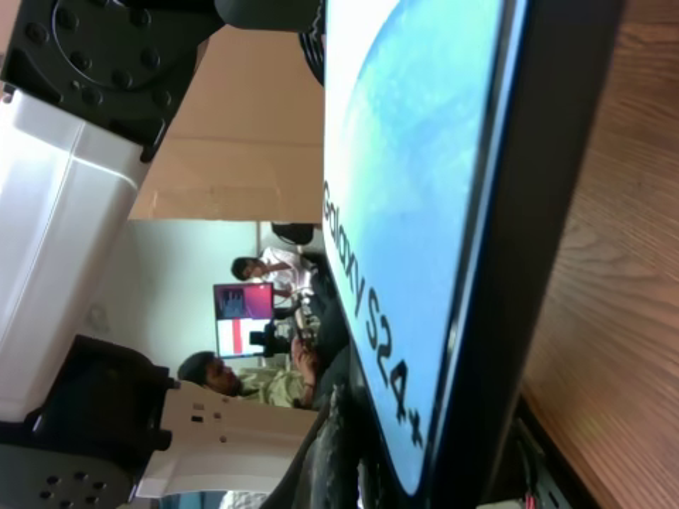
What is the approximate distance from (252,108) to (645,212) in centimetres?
69.5

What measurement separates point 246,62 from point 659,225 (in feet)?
2.347

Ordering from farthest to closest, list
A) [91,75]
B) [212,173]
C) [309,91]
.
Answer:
[212,173] > [309,91] > [91,75]

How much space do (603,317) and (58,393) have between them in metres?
0.391

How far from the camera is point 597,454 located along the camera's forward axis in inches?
14.39

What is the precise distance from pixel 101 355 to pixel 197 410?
0.074 meters

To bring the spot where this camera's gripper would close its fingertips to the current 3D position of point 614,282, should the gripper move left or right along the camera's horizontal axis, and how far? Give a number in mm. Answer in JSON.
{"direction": "right", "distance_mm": 211}

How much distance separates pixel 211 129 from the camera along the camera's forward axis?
2.821ft

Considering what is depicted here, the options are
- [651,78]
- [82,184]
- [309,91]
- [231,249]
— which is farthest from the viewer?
[231,249]

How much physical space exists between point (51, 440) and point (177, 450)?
0.236ft

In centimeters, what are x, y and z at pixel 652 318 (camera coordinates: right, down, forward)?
(22.6, 4.6, 31.1)

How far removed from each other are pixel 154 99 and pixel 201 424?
22.3 cm

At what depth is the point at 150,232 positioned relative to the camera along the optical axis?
4.038m

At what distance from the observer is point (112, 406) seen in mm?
301

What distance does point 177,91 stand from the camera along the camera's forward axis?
197 mm

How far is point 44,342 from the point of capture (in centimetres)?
25.2

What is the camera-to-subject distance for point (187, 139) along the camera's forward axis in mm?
864

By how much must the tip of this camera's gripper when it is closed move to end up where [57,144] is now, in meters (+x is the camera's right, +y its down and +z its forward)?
(-0.126, -0.080, 0.107)

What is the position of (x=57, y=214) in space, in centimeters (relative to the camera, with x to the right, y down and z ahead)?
(-12.7, -1.8, 21.8)

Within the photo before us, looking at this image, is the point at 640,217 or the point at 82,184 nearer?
the point at 82,184

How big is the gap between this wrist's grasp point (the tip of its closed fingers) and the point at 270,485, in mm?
295

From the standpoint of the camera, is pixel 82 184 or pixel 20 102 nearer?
pixel 20 102

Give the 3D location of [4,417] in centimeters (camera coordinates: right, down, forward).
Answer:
(-18.1, 8.9, 26.5)

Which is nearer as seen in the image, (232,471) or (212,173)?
(232,471)

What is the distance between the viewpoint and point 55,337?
25.3 cm

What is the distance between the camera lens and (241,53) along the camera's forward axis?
808 mm

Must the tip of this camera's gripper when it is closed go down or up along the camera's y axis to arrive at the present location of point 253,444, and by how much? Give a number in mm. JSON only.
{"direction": "down", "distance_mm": 102}
